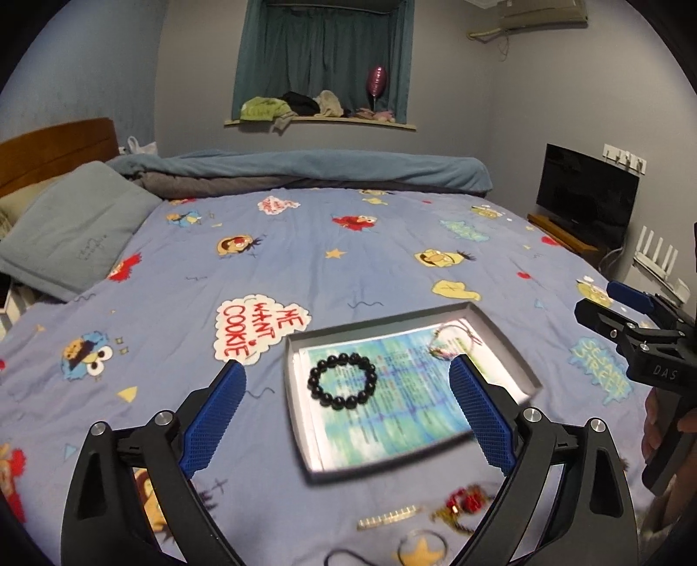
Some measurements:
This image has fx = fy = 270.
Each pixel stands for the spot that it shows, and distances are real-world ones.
Query: How far is the spot at [154, 302] from the spot at [153, 274]?
Result: 11 cm
Query: Determine the distance from the spot at [309, 378] to the spot at [186, 128].
Result: 231 cm
Query: Tell me the distance from the viewpoint to the spot at [523, 152].
Result: 153 cm
Query: Length of the straight line joining the spot at [222, 244] and the spot at [523, 152]?
Result: 209 cm
Query: What distance separates the spot at [153, 274] from the camera?
Result: 47 cm
Query: The spot at [222, 244] nearer to the lens than the spot at [154, 302]?
Result: no
Query: What is the distance between the camera and the spot at [186, 128]?
Result: 161 cm
